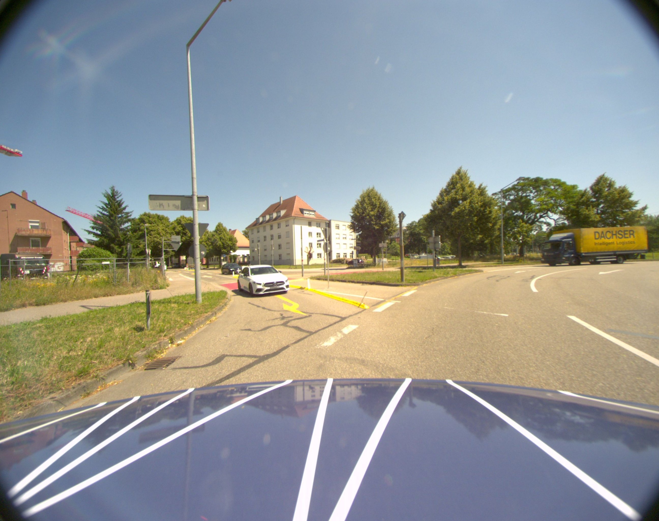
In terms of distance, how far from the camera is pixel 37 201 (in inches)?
1409

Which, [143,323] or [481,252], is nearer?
[143,323]

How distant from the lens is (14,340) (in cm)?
531

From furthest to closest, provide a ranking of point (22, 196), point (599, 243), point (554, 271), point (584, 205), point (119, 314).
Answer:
point (22, 196)
point (584, 205)
point (599, 243)
point (554, 271)
point (119, 314)

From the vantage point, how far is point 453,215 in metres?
27.7

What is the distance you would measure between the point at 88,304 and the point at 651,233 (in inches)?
1716

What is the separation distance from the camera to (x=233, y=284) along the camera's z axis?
56.6ft

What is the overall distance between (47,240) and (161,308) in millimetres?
53004

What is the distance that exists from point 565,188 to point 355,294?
156 ft

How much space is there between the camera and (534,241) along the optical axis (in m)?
30.6

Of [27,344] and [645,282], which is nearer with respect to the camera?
[27,344]

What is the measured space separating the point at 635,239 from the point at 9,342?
40438 millimetres

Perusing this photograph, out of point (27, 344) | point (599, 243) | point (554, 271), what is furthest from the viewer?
point (599, 243)

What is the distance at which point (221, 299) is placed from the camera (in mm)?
9570

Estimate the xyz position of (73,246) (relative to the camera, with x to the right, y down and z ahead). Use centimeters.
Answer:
(-4268, -281, 3843)

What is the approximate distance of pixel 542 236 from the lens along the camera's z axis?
101 feet

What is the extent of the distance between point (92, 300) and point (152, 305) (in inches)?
186

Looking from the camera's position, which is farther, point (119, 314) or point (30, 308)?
point (30, 308)

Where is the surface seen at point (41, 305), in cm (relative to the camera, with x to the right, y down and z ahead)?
(-1172, 173, 939)

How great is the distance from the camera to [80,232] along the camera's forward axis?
47.2m

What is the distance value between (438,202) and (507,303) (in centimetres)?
2530

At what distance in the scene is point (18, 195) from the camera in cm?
3458

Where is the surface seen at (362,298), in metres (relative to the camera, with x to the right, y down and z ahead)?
(1.21, 1.36, 8.84)
